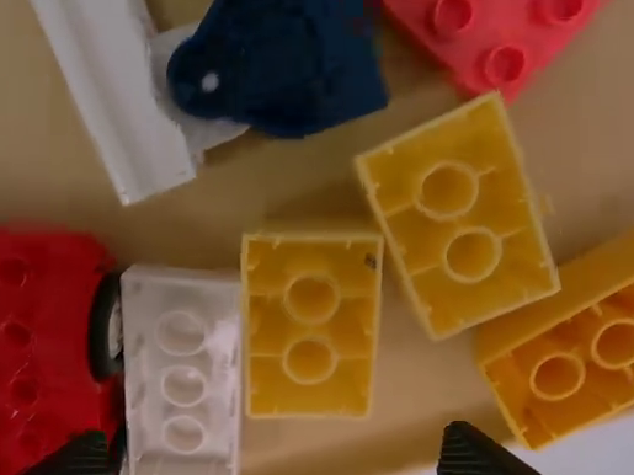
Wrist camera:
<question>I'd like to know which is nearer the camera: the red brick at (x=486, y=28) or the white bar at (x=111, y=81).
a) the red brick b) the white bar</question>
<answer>b)</answer>
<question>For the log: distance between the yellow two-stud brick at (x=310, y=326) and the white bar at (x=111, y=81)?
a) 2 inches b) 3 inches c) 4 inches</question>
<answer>b)</answer>
